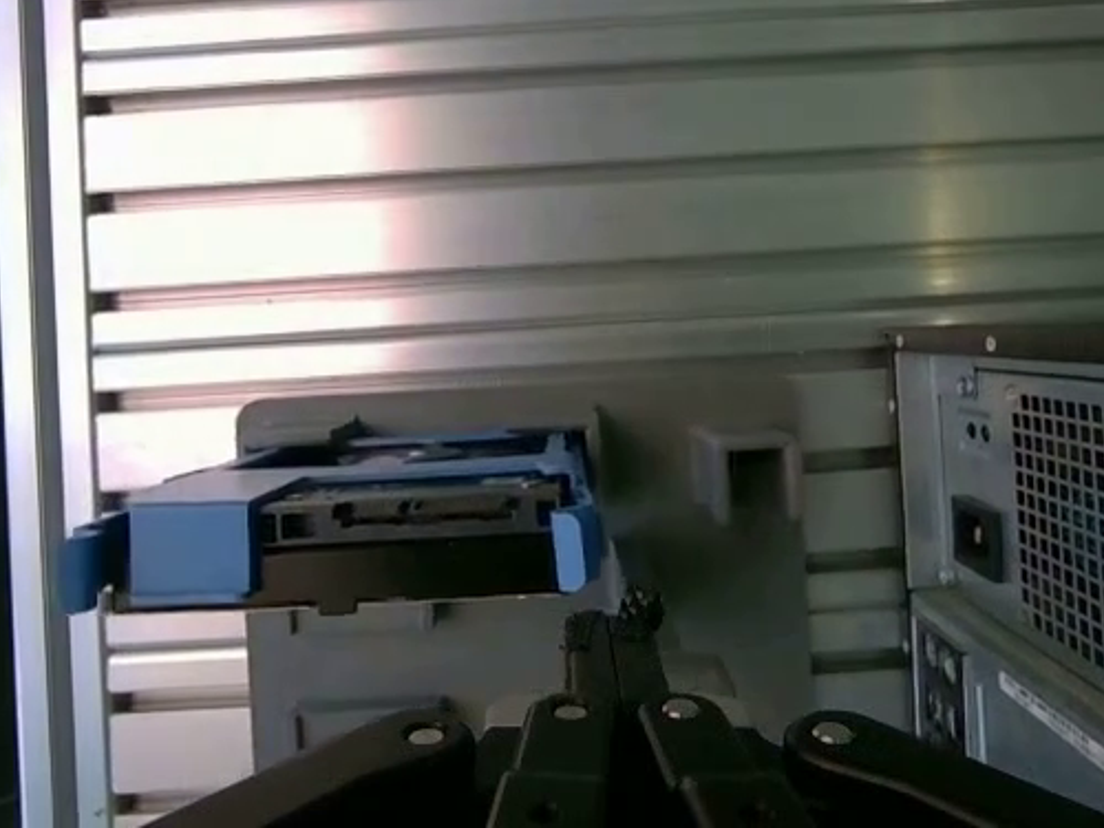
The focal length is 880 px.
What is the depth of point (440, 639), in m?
0.332
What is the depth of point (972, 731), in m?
0.283
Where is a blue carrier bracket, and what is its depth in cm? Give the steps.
Position in the image: (358, 517)
Edge pixels: (99, 520), (598, 512)
Apparent size = √((598 - 99)² + (520 - 512)²) = 499 px
Actual size ≈ 10.9 cm
Depth = focal length × actual size / apparent size = 880 × 10.9 / 499 = 19.2 cm
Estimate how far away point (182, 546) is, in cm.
18.6
